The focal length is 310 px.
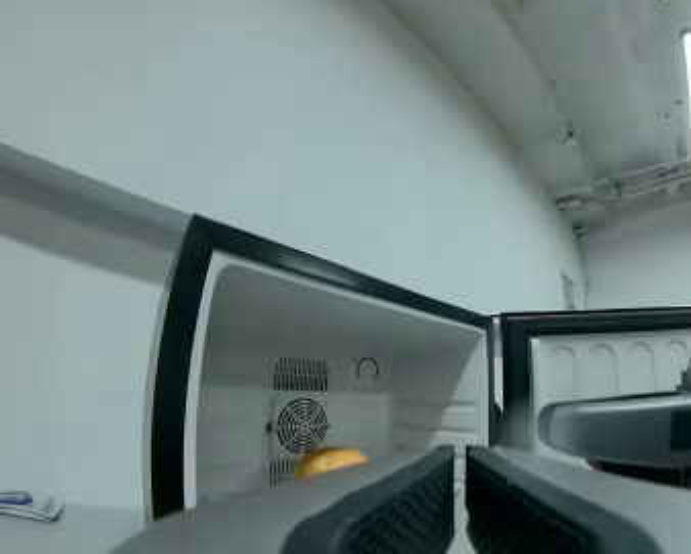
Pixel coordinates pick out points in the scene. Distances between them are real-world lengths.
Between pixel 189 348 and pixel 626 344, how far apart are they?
49.6 cm

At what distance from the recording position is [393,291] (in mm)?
337

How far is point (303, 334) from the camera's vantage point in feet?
1.414

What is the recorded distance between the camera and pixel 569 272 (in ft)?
8.215

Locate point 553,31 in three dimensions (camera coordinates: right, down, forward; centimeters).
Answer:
(118.1, -166.3, 139.9)

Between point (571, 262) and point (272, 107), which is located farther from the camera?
point (571, 262)

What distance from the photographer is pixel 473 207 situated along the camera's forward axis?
5.254 ft

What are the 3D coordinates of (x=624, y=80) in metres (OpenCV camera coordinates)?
(1.877, -1.542, 1.424)

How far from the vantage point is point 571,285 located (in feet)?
8.042

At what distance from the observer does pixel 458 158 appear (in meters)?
1.624

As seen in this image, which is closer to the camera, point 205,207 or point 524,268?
point 205,207

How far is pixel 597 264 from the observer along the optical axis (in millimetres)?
2713

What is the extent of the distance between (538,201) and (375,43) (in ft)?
6.290

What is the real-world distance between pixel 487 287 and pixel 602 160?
82.66 inches

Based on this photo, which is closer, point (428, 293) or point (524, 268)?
point (428, 293)

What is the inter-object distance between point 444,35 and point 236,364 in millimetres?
2106

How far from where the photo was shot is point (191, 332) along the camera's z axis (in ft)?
0.718
